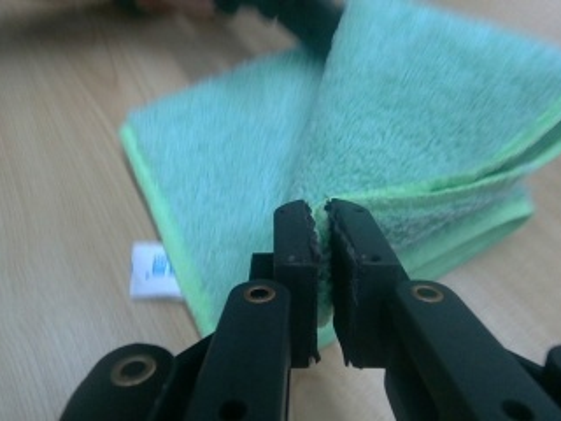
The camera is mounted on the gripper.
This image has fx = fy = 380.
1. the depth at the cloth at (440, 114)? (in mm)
The depth is 139 mm.
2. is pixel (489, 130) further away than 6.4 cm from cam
yes
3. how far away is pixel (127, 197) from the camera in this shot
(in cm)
Roughly 16.8 cm from the viewpoint.
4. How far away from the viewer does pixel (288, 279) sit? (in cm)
Somewhere near 7.5 cm.
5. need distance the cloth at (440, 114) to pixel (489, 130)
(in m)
Estimated: 0.018 m.
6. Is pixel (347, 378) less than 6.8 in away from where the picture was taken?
yes
